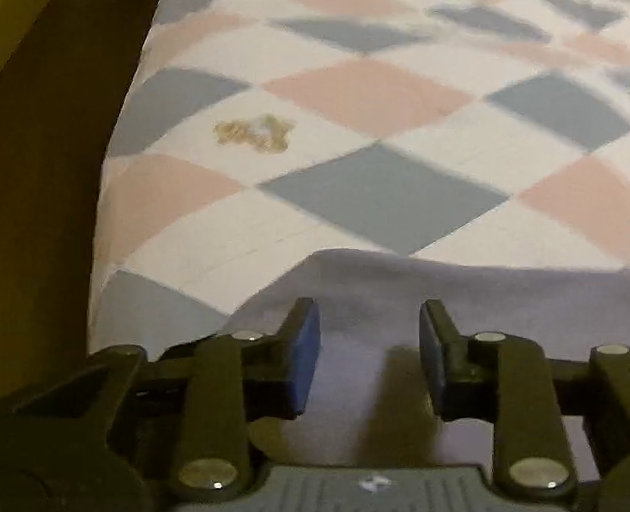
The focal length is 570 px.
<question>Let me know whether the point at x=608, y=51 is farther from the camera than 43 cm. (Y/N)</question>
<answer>Y</answer>
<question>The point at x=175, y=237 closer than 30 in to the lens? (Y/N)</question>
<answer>Y</answer>
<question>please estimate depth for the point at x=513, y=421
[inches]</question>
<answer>The point at x=513, y=421 sits about 3.0 in away.</answer>
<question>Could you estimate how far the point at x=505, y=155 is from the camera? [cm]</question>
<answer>It's about 56.2 cm away.</answer>
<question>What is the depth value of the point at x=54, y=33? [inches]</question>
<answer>It's roughly 64.7 in from the lens.</answer>
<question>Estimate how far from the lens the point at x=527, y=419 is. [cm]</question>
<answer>That's 7.5 cm.</answer>
